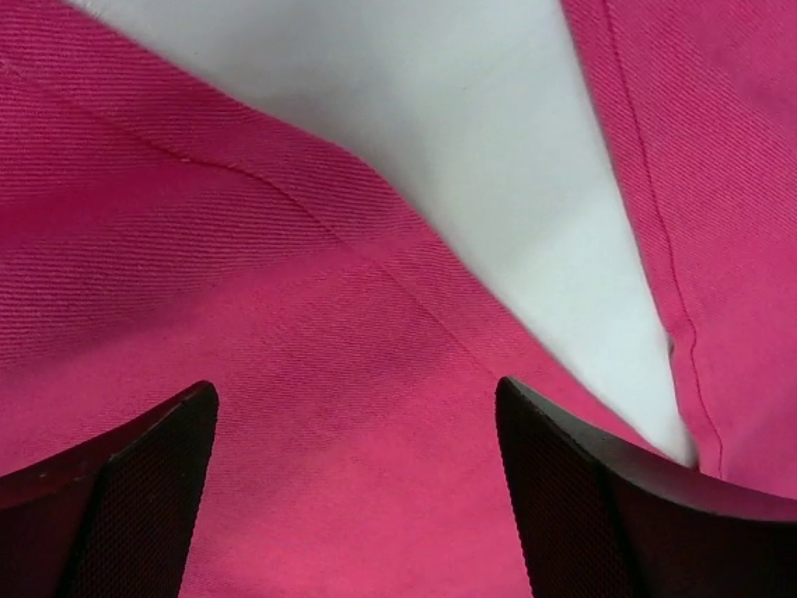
the pink cloth at x=692, y=60 sideways correction ... 4.8 in right
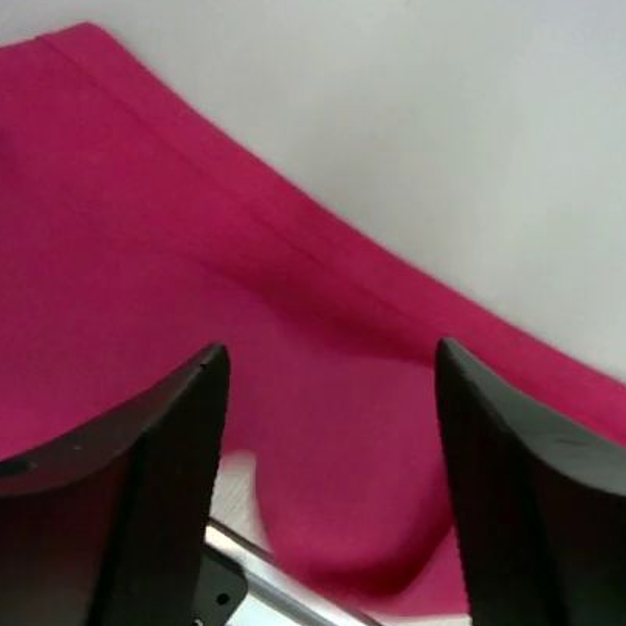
the pink cloth at x=47, y=230 sideways correction ... 5.2 in left
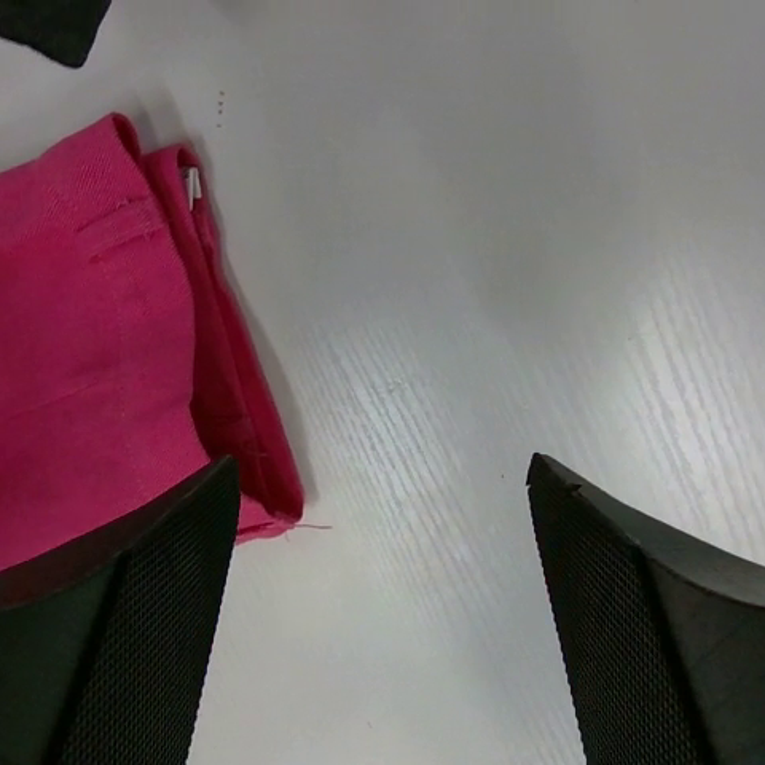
the pink cloth at x=61, y=314 sideways correction ... 5.7 in left
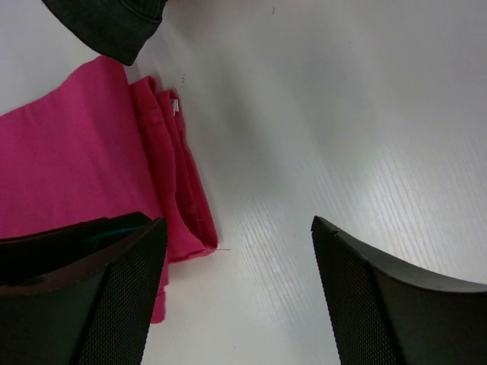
the pink cloth at x=81, y=160 sideways correction ... 7.1 in left
